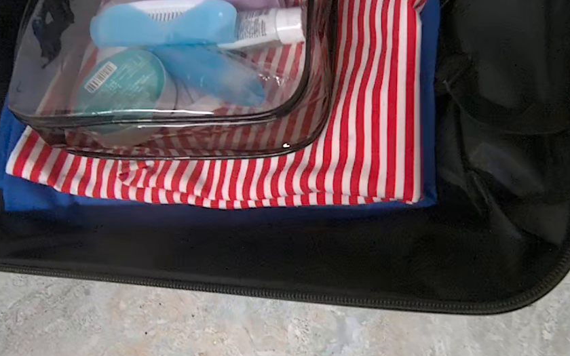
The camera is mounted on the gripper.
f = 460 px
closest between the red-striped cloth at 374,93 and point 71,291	the red-striped cloth at 374,93
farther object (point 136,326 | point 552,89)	point 136,326
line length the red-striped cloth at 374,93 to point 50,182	0.209m
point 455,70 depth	0.249m
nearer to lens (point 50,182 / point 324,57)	point 324,57
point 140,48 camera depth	0.306m
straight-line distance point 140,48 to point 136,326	0.189m
